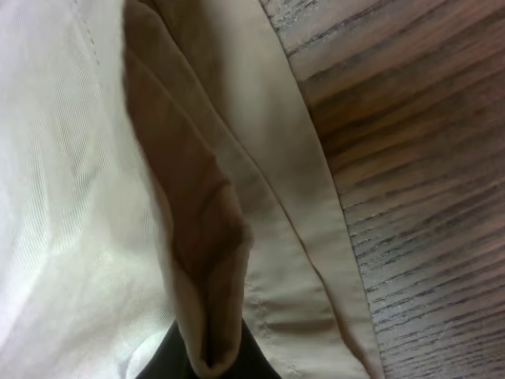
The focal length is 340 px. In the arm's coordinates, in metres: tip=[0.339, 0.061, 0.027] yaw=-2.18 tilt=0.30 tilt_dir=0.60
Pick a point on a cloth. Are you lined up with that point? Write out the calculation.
Cloth: pixel (41, 201)
Spot straight below the gripper: (234, 253)
Offset right in the picture ≈ -0.097 m
Offset up in the picture ≈ 0.005 m
Picture right, in the arm's axes = (cos(yaw), sin(yaw)) = (cos(-2.18), sin(-2.18)) = (-0.572, -0.820)
Picture up, in the arm's axes = (-sin(yaw), cos(yaw)) = (0.820, -0.572)
Move = offset right × picture right + offset up × picture up = -0.097 × (-0.572, -0.820) + 0.005 × (0.820, -0.572) = (0.060, 0.077) m
Goal = tip + move = (0.339, 0.061) + (0.060, 0.077) = (0.399, 0.138) m
Length of the move = √(0.060² + 0.077²) = 0.098 m
Lined up (within 0.02 m)? 0.098 ≥ 0.02, so no
